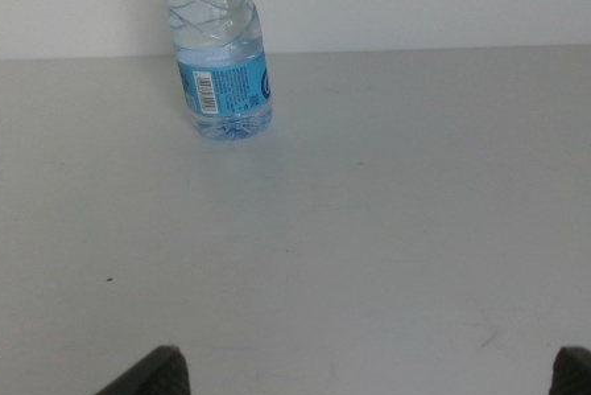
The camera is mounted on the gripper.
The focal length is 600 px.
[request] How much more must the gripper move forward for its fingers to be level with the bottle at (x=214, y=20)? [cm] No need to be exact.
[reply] 34 cm.
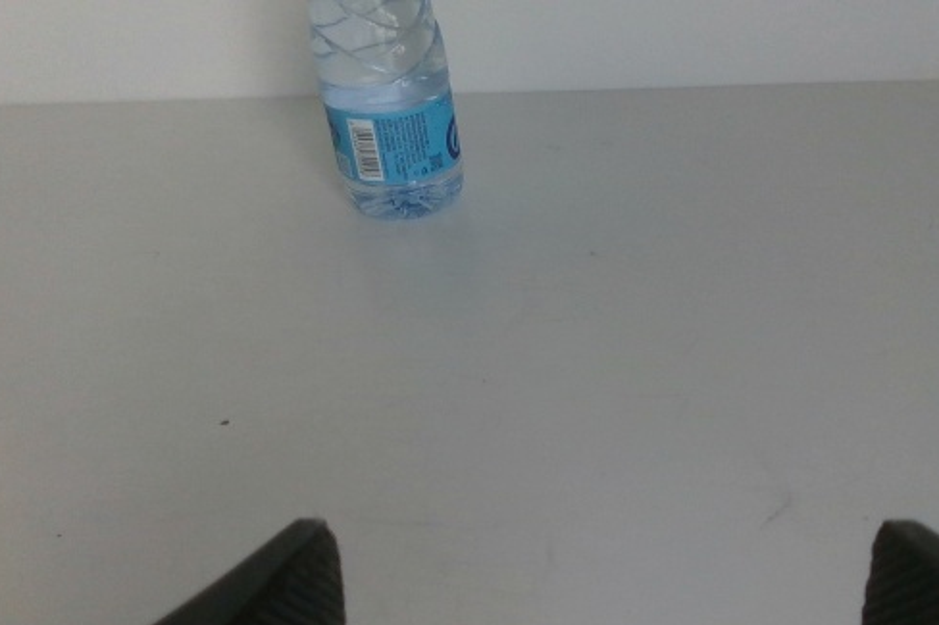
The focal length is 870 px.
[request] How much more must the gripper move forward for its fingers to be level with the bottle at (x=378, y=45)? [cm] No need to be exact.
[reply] 34 cm.
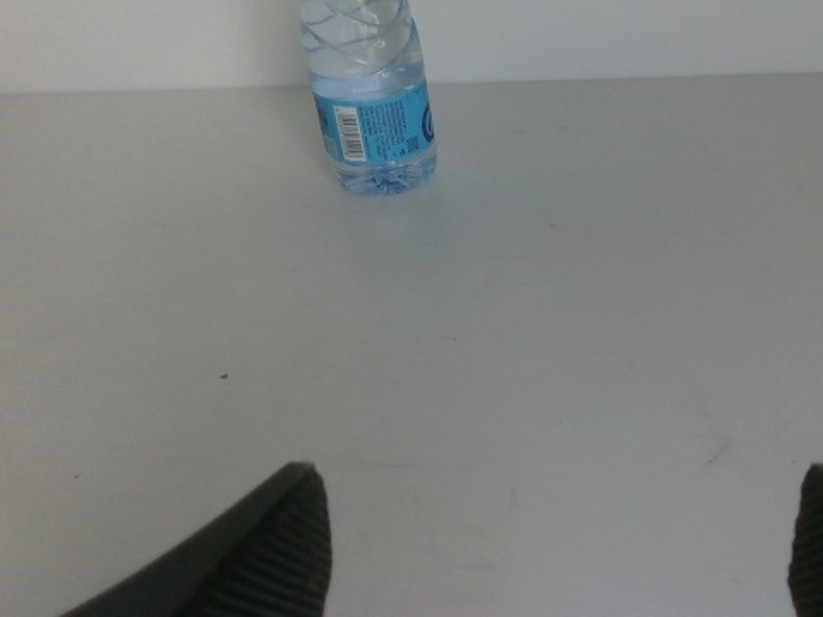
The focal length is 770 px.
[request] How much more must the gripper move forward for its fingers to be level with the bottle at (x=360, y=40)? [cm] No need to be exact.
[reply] 34 cm.
